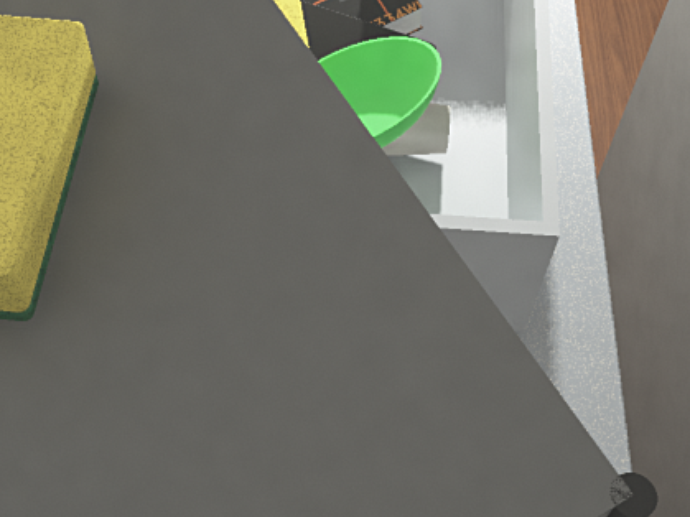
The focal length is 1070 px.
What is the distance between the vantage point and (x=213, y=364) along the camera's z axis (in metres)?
0.361

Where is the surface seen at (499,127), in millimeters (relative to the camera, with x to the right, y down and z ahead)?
(157, -134, 1101)

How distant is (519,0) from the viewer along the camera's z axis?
106.1cm

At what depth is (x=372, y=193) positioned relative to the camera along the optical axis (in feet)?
1.300

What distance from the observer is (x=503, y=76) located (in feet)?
3.719

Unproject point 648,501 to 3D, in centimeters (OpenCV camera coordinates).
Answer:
(9.3, 7.5, 34.3)

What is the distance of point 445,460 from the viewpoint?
1.139ft

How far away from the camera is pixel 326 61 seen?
3.211ft

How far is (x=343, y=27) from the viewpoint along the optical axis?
1012 millimetres

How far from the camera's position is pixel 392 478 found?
34.4 centimetres

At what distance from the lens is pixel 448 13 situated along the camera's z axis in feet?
3.857
